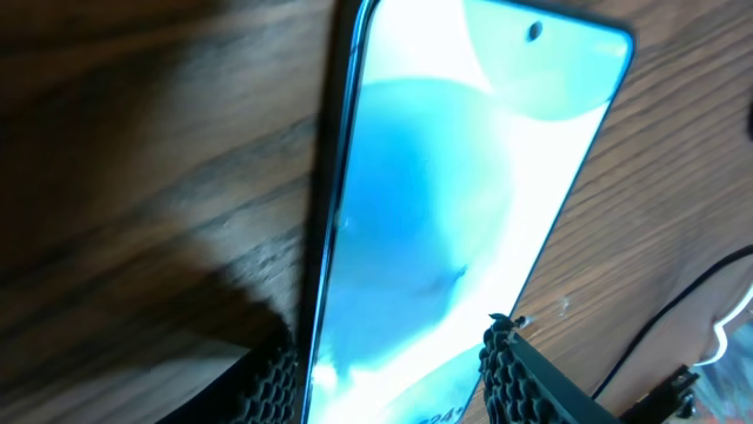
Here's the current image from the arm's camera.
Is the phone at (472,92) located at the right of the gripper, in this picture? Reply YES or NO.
YES
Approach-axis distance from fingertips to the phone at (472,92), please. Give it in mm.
5
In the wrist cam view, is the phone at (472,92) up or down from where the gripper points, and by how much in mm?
61 up
